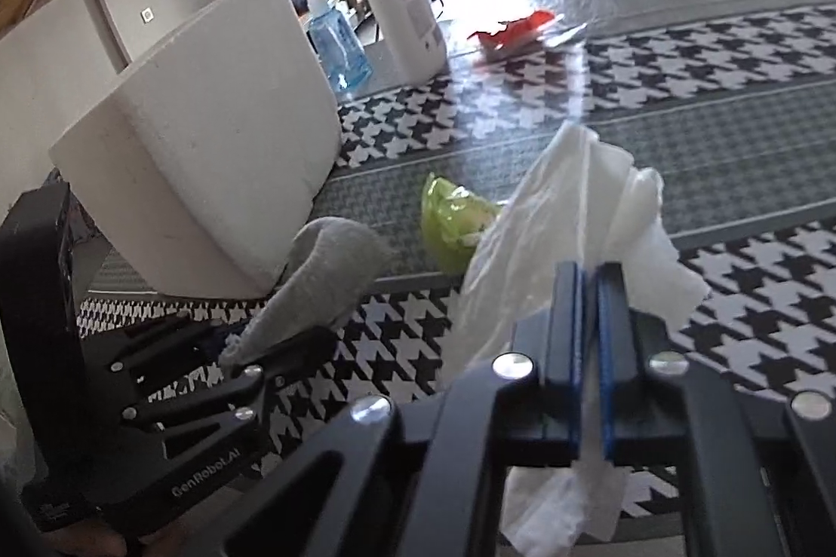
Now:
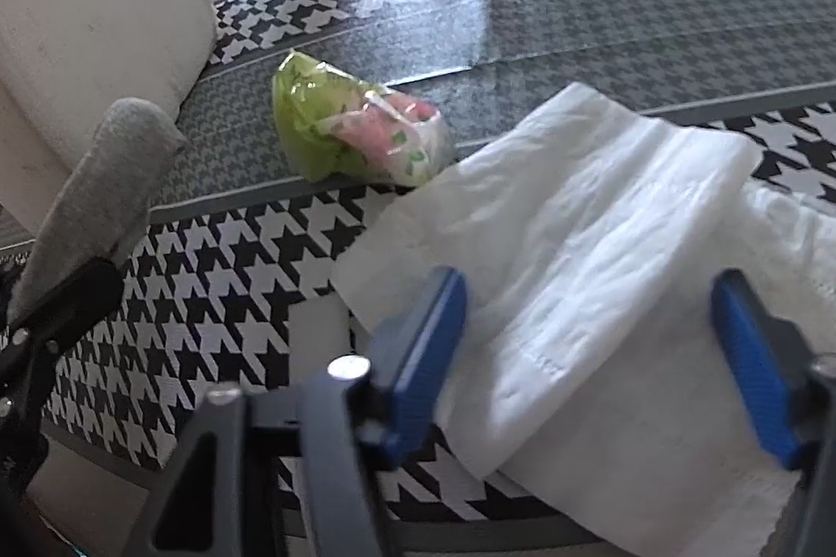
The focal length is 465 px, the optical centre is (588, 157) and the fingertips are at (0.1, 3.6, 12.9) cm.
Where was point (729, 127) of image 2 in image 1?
[777, 237]
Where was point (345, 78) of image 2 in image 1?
[480, 202]
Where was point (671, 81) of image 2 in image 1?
[734, 201]
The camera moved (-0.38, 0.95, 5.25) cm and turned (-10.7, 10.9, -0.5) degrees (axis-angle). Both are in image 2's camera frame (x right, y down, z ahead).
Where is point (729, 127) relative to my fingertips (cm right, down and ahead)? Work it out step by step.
Match in image 1: (777, 237)
Lens distortion: too large to triangulate
Depth by eye ≈ 16.1 cm
Right of the camera ≈ 5.1 cm
Down from the camera ≈ -1.1 cm
Offset = (right, down, depth) - fingertips = (5.1, -1.1, 16.1) - (0.1, 3.6, 12.9) = (5.0, -4.7, 3.2) cm
Would the fingertips close on that exact spot? no
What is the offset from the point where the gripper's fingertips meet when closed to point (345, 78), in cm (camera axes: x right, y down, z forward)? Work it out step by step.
Match in image 1: (480, 202)
Lens distortion: too large to triangulate
Depth by eye ≈ 14.0 cm
Right of the camera ≈ -8.2 cm
Down from the camera ≈ -2.7 cm
Offset = (right, down, depth) - fingertips = (-8.2, -2.7, 14.0) - (0.1, 3.6, 12.9) = (-8.3, -6.3, 1.1) cm
Would the fingertips close on that exact spot? no
